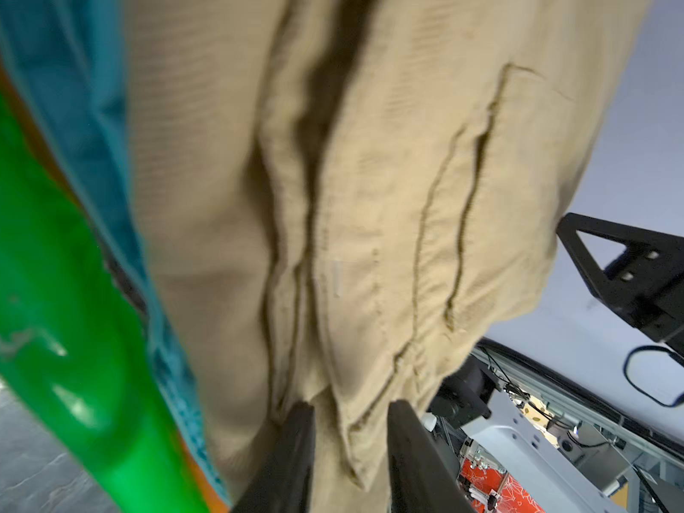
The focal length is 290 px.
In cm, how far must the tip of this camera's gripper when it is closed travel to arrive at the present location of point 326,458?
2.2

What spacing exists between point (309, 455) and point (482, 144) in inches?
4.55

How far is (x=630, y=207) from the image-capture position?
0.425m

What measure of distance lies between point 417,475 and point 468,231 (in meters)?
0.092

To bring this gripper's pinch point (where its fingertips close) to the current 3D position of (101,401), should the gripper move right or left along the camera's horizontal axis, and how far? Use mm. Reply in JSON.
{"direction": "left", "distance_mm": 59}

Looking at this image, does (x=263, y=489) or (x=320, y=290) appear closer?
(x=263, y=489)

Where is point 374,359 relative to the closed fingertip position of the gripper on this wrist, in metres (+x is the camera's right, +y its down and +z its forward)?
(0.012, -0.013, 0.013)

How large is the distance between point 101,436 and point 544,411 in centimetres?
85.6

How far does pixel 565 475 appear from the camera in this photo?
334 millimetres

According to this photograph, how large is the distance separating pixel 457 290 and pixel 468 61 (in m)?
0.097

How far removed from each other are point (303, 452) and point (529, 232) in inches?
7.58

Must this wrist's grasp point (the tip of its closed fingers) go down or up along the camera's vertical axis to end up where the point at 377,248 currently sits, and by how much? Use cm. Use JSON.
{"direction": "up", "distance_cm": 5.2}

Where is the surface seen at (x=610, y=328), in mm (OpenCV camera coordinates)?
(490, 122, 522)

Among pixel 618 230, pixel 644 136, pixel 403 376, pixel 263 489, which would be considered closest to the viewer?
pixel 263 489

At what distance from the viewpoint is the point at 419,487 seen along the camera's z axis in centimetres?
6.3

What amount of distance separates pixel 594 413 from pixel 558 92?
733mm

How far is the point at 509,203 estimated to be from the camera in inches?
5.76

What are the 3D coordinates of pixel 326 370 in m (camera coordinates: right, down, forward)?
(-0.005, 0.035, 0.094)

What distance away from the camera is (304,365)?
89 mm

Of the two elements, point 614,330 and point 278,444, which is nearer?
point 278,444

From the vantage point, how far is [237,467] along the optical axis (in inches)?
3.35

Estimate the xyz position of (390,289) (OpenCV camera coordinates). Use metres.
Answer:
(0.018, 0.011, 0.107)

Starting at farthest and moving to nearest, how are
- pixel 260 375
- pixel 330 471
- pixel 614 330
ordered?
pixel 614 330 → pixel 330 471 → pixel 260 375

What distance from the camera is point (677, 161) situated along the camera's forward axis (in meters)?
0.375

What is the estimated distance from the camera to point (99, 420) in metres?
0.071

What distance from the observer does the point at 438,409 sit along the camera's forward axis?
370mm

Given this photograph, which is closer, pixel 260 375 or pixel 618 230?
pixel 260 375
